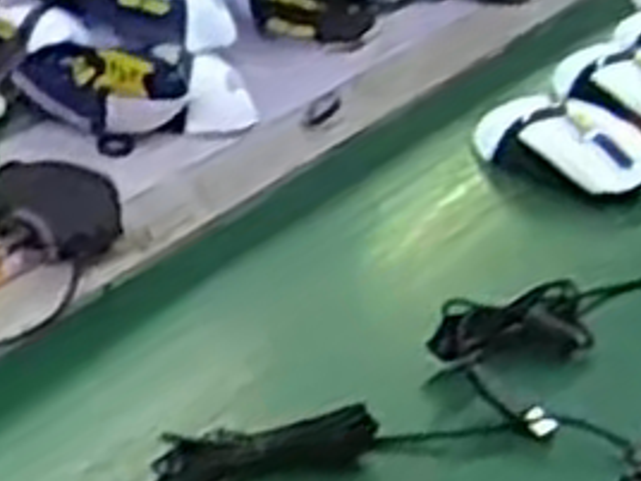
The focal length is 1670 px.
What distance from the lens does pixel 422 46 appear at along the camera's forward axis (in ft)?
4.221

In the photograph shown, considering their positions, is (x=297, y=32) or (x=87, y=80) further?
(x=297, y=32)

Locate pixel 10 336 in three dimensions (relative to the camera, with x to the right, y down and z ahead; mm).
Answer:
(-156, 48, 839)

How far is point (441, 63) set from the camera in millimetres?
1265

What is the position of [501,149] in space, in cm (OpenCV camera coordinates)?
(11.4, -5.8, 106.3)

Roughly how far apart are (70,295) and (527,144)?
328 mm

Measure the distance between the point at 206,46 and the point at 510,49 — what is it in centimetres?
28.2

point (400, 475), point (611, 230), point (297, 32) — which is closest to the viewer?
point (400, 475)

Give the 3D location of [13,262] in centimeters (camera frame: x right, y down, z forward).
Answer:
(-16.0, 1.1, 86.8)

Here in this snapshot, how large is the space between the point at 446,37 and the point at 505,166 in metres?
0.275

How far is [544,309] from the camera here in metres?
0.865

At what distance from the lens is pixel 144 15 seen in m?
1.130

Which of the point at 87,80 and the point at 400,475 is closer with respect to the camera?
the point at 400,475

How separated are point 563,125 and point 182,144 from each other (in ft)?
0.777

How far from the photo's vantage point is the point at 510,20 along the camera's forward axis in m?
1.328

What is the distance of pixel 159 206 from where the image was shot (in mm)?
980

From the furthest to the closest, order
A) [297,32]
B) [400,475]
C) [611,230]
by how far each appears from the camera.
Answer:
1. [297,32]
2. [611,230]
3. [400,475]

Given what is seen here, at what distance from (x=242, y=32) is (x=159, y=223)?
266 millimetres

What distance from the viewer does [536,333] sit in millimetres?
865

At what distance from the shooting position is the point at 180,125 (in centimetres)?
108.0

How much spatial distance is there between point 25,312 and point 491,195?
1.106 feet

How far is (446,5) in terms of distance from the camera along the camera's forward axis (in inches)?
53.00
